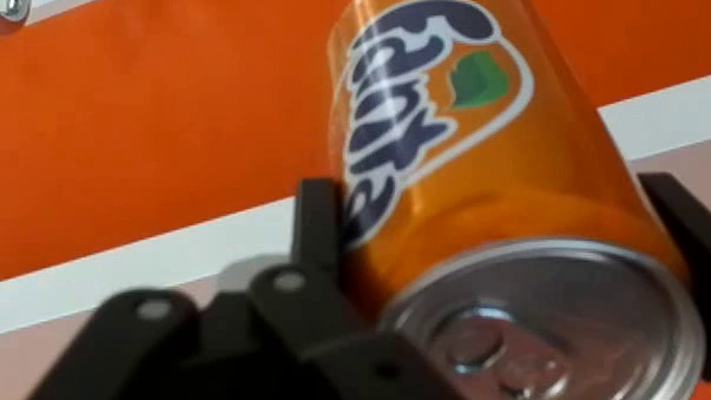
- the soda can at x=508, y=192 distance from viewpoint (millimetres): 137
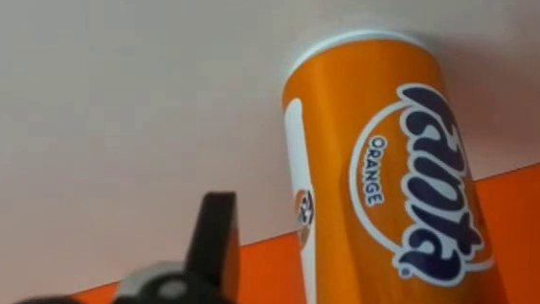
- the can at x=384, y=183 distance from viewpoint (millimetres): 188
